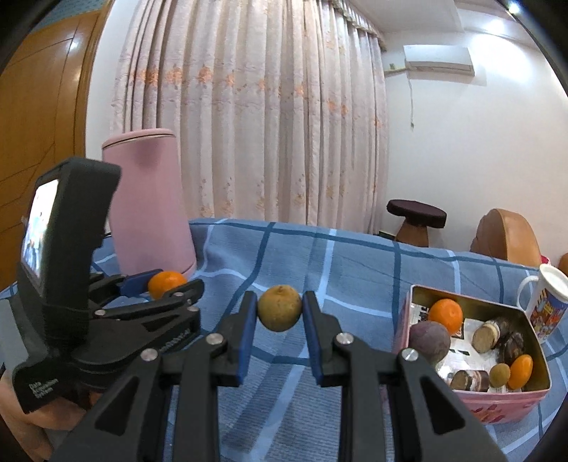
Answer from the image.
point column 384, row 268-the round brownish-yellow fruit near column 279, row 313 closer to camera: round brownish-yellow fruit near column 279, row 313
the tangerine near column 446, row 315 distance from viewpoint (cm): 17.9
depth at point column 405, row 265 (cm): 27.6
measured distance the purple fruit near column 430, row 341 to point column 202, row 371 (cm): 18.2
